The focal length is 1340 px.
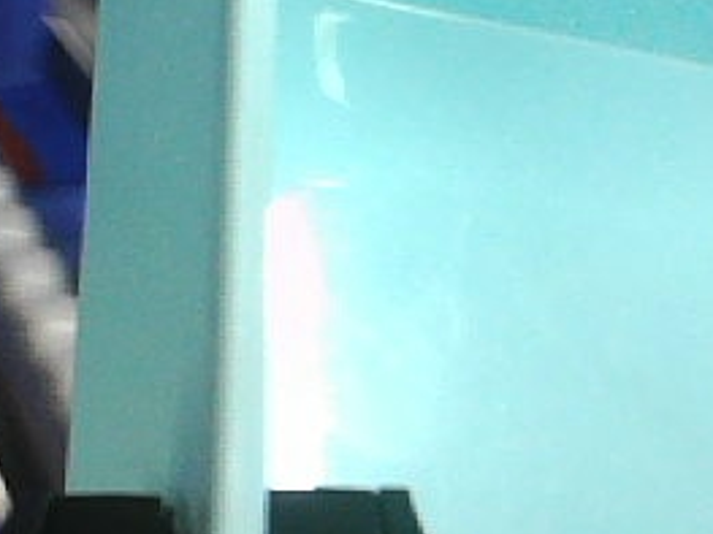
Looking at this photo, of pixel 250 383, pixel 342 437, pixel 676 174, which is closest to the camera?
pixel 250 383

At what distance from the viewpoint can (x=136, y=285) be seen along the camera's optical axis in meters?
0.163

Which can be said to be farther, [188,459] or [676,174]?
[676,174]

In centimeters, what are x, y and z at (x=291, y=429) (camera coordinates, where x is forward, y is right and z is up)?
(19.9, -1.0, -2.4)

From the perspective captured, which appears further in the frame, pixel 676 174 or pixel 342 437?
pixel 676 174

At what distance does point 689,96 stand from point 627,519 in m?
0.082

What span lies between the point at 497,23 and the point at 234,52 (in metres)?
0.126

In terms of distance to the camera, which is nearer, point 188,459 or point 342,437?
point 188,459

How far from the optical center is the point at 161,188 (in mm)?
151

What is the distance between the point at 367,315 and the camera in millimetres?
210

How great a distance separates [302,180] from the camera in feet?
0.718

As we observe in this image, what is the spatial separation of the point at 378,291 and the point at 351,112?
0.030m

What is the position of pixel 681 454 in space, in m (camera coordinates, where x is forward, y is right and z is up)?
(0.225, 0.051, -0.030)

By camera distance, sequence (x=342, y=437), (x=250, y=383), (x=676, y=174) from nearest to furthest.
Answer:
1. (x=250, y=383)
2. (x=342, y=437)
3. (x=676, y=174)

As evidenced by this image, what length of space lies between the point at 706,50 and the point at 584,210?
46 millimetres

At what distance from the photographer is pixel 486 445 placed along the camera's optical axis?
0.685 ft

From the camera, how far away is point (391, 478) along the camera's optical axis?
0.667 ft

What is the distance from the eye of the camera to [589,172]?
0.778 feet

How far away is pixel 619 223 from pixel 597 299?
0.049 ft

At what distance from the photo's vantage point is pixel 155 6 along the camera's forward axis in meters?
0.171

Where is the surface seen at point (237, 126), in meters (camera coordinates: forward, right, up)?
(0.121, -0.011, 0.013)

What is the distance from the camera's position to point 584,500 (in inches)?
8.38

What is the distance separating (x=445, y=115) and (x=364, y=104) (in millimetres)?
15
